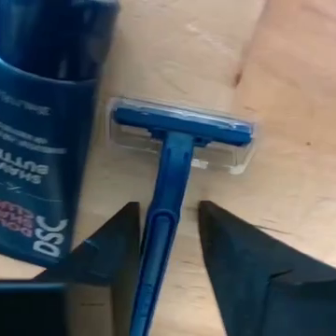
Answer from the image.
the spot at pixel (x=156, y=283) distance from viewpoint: 10.1 centimetres
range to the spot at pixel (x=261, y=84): 9.7 centimetres
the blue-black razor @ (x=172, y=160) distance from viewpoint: 9.2 centimetres
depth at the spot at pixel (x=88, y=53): 7.7 centimetres
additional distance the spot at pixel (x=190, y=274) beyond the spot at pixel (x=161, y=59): 3.7 centimetres
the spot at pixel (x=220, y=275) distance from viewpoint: 8.6 centimetres
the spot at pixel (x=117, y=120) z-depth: 9.1 centimetres
